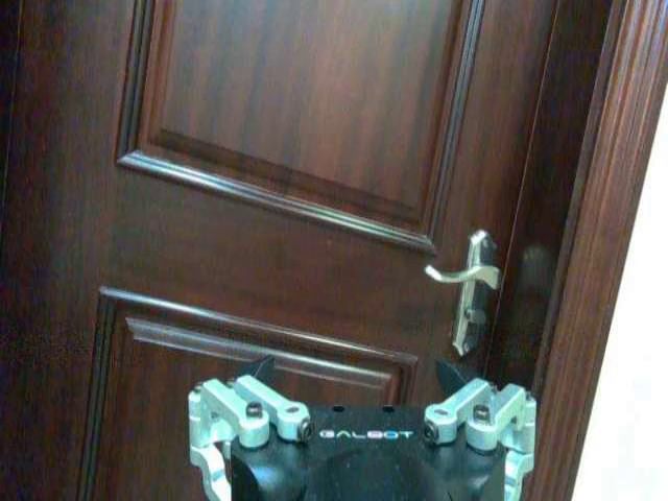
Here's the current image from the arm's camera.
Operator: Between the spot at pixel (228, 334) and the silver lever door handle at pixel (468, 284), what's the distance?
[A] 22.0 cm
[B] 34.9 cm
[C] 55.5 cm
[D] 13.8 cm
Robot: [B]
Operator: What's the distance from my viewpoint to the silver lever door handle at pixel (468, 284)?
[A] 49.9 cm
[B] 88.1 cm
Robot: [A]
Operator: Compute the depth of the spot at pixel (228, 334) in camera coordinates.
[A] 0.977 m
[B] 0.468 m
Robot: [B]
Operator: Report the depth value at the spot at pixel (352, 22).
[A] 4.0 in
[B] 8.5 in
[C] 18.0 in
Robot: [C]
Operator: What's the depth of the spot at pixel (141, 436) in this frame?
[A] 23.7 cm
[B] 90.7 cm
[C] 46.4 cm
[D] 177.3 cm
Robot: [C]
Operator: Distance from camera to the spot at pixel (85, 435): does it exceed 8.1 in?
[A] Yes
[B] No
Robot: [A]
